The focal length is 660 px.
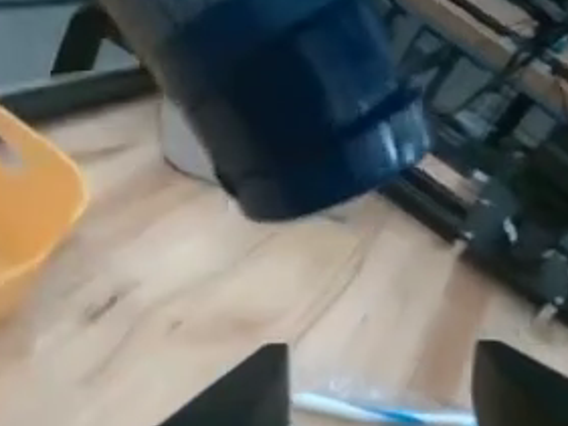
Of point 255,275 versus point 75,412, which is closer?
point 75,412

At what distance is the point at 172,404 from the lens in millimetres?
346

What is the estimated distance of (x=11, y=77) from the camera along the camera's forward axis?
214.6cm

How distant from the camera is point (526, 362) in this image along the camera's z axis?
9.2 cm

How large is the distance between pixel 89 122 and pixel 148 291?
0.182 metres

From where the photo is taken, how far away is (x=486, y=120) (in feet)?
9.959

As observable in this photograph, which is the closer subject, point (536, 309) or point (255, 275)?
point (255, 275)

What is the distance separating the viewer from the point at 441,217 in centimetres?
65.5

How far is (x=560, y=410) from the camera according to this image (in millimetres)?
75

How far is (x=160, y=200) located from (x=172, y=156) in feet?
0.191

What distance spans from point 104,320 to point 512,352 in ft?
1.013

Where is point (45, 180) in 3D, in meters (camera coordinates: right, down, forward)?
(-0.119, -0.016, 0.338)

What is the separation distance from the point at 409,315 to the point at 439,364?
4.8 centimetres

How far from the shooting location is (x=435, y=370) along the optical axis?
0.475 meters

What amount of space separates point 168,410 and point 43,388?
2.48 inches

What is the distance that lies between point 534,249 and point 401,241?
0.452ft

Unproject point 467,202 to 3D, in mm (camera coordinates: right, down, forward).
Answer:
(201, -11, 702)

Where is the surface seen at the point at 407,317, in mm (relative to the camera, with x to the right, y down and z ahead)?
(99, 84, 512)

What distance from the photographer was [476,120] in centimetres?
305.5

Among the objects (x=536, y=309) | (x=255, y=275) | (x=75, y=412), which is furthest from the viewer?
(x=536, y=309)

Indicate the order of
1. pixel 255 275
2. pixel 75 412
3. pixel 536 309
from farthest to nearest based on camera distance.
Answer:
1. pixel 536 309
2. pixel 255 275
3. pixel 75 412

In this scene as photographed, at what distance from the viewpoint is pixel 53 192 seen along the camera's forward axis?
334 mm
